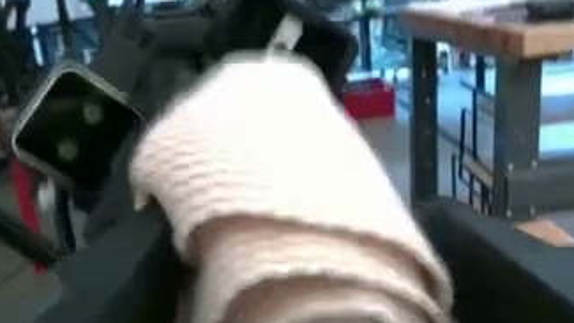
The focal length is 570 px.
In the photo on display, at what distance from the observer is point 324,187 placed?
94 mm

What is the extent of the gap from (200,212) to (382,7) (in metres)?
5.086

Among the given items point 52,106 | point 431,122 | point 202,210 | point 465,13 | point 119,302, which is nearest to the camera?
point 119,302

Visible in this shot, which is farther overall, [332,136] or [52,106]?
[52,106]

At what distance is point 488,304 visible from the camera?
0.087 metres

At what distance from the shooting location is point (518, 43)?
42.34 inches

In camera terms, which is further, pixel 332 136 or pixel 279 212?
pixel 332 136

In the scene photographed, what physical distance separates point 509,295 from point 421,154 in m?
1.748

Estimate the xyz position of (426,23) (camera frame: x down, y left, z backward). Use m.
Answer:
(-0.362, -0.365, -1.495)

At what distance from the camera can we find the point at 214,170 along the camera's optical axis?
0.097 m

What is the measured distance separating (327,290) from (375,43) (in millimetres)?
5106

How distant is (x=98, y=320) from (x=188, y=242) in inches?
1.15

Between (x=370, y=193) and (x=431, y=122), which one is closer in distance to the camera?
(x=370, y=193)

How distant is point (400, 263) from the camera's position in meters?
0.087

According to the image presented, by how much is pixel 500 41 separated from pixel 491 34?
1.32 inches

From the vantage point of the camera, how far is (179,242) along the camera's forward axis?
0.093 m

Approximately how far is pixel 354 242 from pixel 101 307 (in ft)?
0.124

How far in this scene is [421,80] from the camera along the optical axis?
5.613 feet

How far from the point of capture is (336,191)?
0.094 meters

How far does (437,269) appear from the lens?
87 mm

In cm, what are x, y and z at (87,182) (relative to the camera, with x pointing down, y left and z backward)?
(0.9, 8.5, -24.2)

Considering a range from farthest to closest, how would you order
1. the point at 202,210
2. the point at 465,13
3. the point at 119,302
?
1. the point at 465,13
2. the point at 202,210
3. the point at 119,302

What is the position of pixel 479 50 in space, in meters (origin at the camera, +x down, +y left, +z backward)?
(-0.238, -0.409, -1.219)
